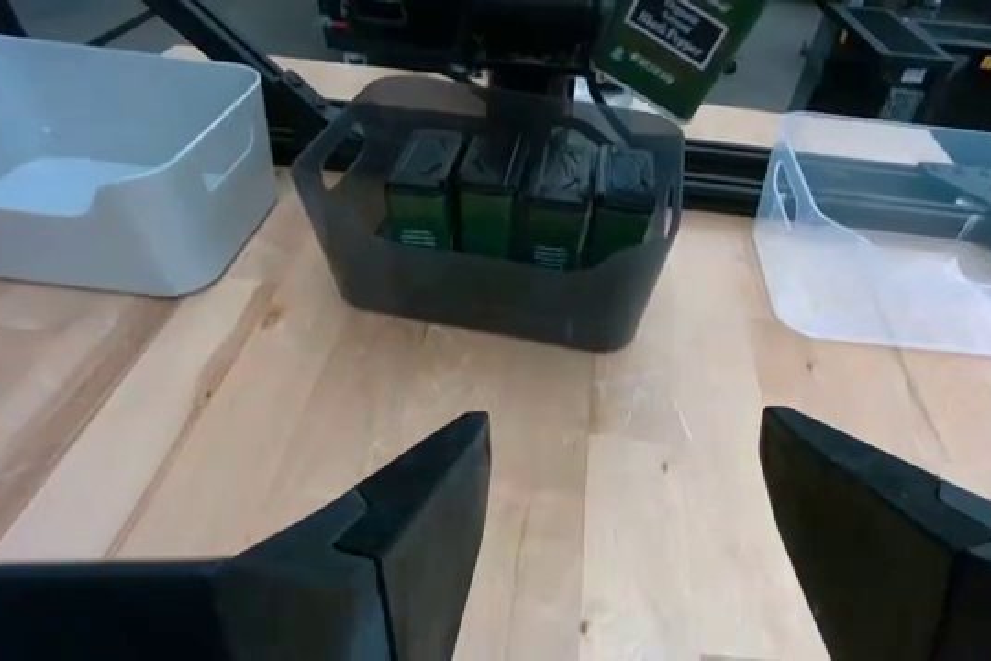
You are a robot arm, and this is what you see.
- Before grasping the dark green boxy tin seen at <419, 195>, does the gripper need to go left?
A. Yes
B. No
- A.
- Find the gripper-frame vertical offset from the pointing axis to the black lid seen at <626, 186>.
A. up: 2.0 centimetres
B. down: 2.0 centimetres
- A.
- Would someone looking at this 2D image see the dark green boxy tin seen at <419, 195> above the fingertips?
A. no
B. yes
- B.
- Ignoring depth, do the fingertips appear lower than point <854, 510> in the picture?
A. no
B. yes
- A.
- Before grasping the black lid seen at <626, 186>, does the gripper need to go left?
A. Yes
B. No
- B.
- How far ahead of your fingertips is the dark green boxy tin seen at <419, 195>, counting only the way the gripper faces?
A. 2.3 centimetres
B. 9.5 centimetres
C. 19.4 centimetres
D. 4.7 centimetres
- C.
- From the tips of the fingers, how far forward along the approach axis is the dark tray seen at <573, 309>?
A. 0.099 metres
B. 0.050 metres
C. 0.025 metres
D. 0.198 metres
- D.
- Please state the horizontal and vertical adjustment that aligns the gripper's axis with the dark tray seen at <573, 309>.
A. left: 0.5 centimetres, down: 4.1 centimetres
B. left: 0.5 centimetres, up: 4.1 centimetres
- A.
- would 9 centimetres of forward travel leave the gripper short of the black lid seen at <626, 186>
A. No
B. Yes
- B.
